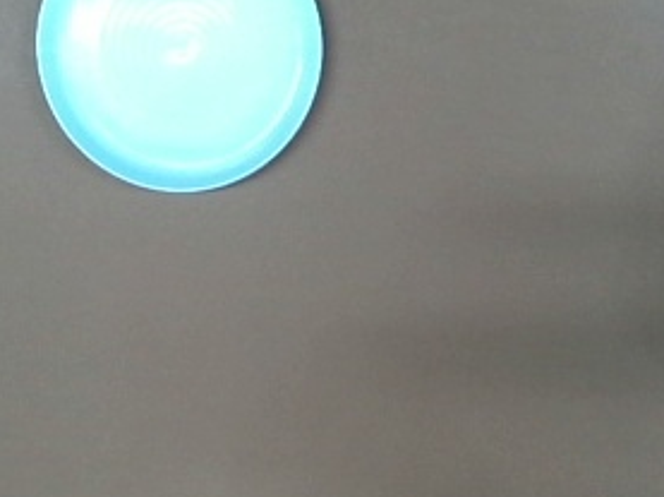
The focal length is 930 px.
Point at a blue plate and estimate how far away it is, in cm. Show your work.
Location: (183, 32)
Edge pixels: (37, 46), (322, 46)
Size in the image = 322 - 37 = 285 px
Real size ≈ 18.4 cm
Depth = focal length · real size / size in the image = 930 · 18.4 / 285 = 60.0 cm
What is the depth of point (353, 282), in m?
0.636
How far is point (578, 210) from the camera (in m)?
0.625
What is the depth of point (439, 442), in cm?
65.4
